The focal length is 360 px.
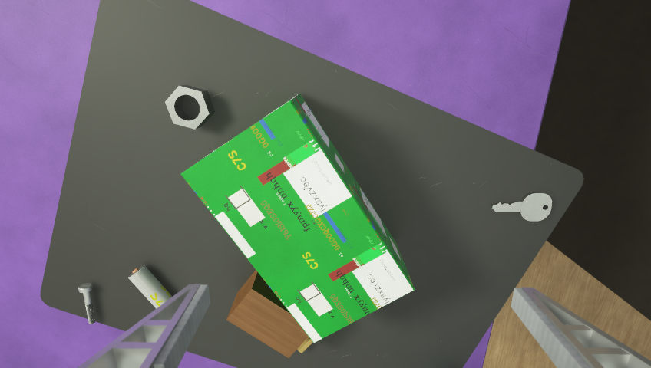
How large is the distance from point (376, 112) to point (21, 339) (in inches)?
14.03

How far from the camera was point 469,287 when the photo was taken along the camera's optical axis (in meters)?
0.294

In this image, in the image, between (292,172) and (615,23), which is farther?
(615,23)

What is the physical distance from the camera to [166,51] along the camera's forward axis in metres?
0.242

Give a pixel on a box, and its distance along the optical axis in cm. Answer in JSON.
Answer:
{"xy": [302, 220], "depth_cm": 20.6}

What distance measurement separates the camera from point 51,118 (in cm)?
25.6

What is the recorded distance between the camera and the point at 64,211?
10.89 inches

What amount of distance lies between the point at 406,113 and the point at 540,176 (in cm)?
11.1

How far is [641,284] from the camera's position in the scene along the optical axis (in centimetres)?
55.5

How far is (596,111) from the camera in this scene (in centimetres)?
66.8

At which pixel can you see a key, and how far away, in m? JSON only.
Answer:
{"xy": [528, 206], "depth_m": 0.270}

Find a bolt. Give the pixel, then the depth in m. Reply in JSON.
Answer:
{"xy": [87, 300], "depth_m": 0.292}

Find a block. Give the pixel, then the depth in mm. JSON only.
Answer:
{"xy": [266, 317], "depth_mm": 263}

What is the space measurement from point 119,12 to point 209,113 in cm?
8.6

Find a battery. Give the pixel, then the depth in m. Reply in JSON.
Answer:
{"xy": [150, 286], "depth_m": 0.281}

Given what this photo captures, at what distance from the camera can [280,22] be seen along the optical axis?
23.7 cm

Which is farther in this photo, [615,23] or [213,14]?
[615,23]

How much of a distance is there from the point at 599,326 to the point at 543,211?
107.8cm

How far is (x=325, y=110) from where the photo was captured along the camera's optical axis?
253mm

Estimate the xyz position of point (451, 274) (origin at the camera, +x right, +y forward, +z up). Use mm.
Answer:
(102, 291, -73)

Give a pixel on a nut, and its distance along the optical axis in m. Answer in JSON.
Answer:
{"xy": [179, 111], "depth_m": 0.246}

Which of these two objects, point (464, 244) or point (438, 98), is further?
point (464, 244)

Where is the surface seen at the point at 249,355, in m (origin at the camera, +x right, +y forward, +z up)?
(-0.067, 0.316, -0.150)
